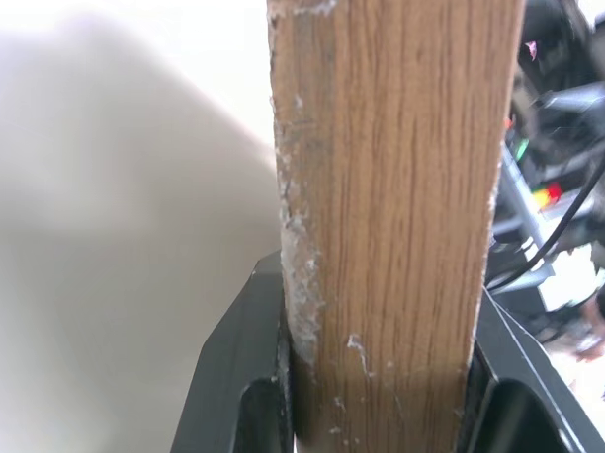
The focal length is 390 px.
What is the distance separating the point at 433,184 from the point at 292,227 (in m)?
0.02

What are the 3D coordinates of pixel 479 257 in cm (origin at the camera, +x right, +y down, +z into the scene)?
(2.6, 0.5, 5.7)

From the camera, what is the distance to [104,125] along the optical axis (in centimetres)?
12.5

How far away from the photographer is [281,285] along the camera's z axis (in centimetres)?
7.3

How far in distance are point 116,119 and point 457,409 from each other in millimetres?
127

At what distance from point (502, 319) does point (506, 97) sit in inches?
1.47

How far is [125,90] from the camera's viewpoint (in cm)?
13.5

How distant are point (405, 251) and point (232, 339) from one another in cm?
3.1

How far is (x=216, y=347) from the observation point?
0.207ft

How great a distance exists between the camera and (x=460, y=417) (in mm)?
63

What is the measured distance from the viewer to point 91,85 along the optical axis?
0.13 m

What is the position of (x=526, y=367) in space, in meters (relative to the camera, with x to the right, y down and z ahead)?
(0.034, 0.022, 0.058)

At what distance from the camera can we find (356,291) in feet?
0.19

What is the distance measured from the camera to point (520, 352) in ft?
0.20

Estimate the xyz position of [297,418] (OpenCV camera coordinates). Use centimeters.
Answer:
(-0.1, 3.3, 6.7)

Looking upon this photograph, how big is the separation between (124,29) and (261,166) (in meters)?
0.07

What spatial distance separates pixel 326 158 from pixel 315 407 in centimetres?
4.0

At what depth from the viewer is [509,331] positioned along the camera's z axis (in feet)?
0.21
